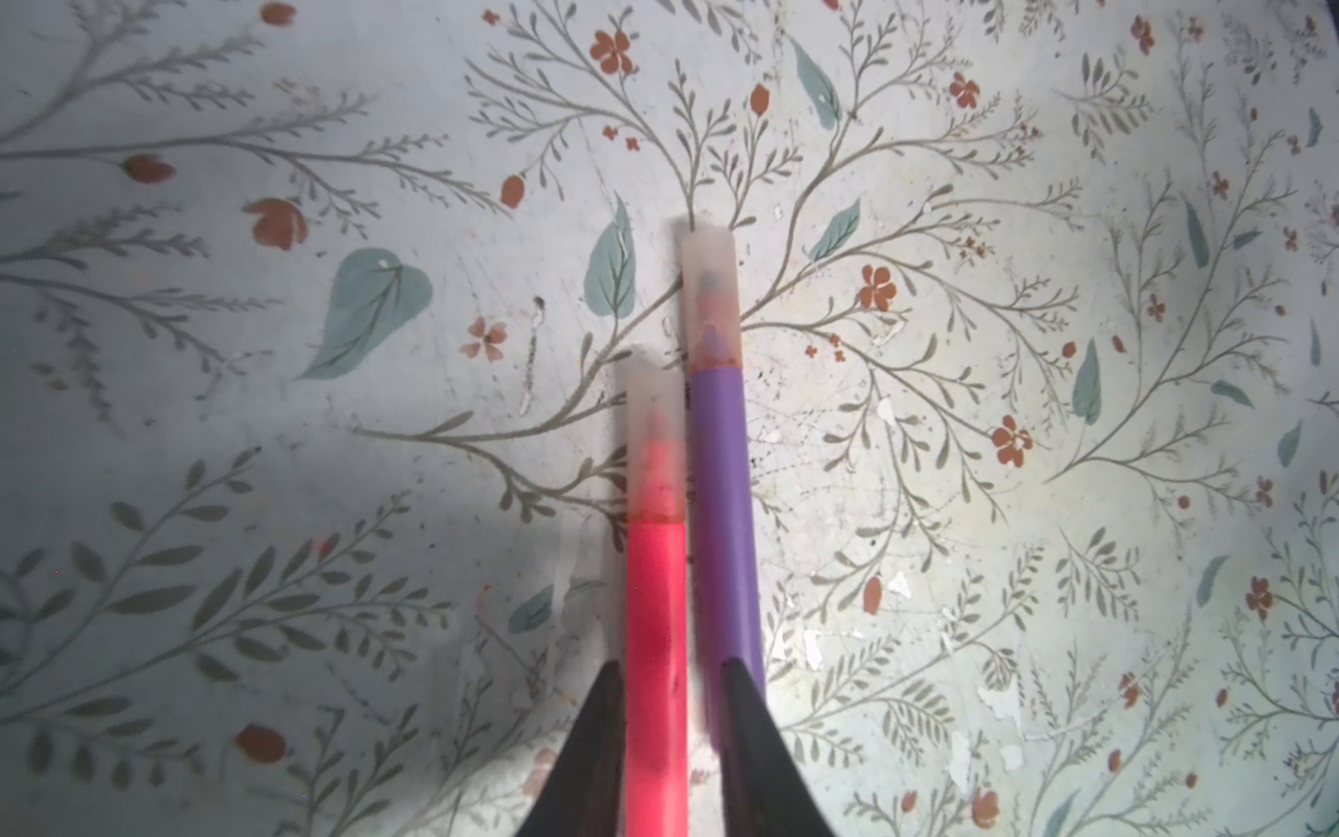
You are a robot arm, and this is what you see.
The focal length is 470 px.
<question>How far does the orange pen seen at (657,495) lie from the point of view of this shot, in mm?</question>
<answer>117 millimeters</answer>
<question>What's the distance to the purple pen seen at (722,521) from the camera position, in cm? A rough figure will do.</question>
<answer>12 centimeters</answer>
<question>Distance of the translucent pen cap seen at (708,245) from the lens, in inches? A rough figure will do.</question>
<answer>5 inches</answer>
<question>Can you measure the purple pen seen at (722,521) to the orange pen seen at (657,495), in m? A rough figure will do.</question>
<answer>0.02 meters</answer>
